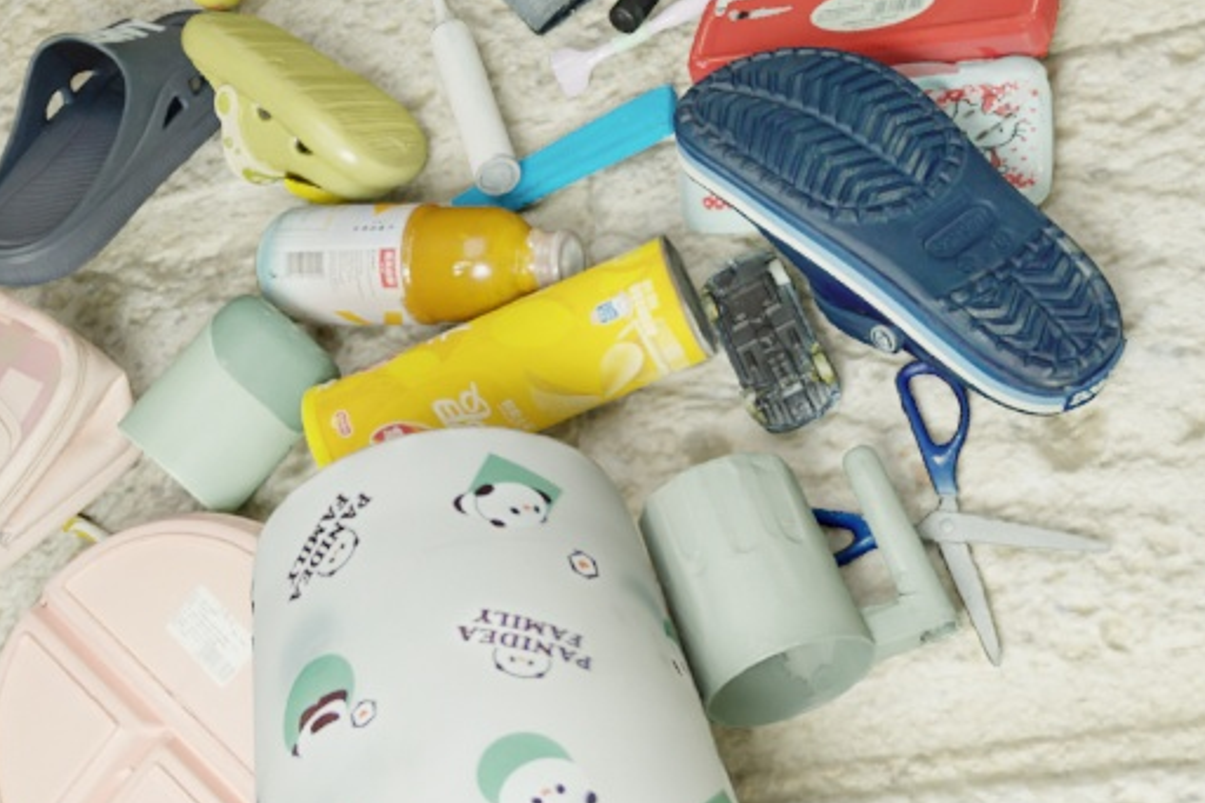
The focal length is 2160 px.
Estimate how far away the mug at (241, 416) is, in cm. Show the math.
Edges: (303, 327), (169, 477)
True size across the view ≈ 11.2 cm
Size in the image = √((303 − 169)² + (477 − 327)²) = 201 px
Distance from the camera = focal length × true size ÷ size in the image = 2160 × 11.2 ÷ 201 = 120.4 cm
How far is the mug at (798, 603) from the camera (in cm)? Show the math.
Edges: (671, 614), (915, 524)
True size across the view ≈ 12.1 cm
Size in the image = √((915 − 671)² + (614 − 524)²) = 260 px
Distance from the camera = focal length × true size ÷ size in the image = 2160 × 12.1 ÷ 260 = 100.5 cm
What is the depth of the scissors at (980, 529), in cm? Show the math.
Edges: (912, 358), (1086, 552)
True size across the view ≈ 12.4 cm
Size in the image = √((1086 − 912)² + (552 − 358)²) = 261 px
Distance from the camera = focal length × true size ÷ size in the image = 2160 × 12.4 ÷ 261 = 102.6 cm
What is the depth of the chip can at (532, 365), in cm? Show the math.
Edges: (311, 459), (696, 290)
True size across the view ≈ 22.2 cm
Size in the image = √((696 − 311)² + (459 − 290)²) = 420 px
Distance from the camera = focal length × true size ÷ size in the image = 2160 × 22.2 ÷ 420 = 114.2 cm
